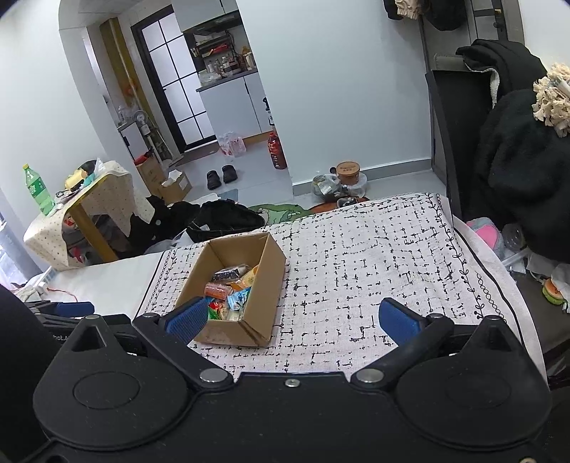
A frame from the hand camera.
| est. distance the spot at (426, 86) to the spot at (236, 357) (meters) | 1.61 |
| the spot at (394, 130) z distance from camera (meters) | 1.44 |
| distance from camera to the spot at (167, 42) (meters) | 2.32 |
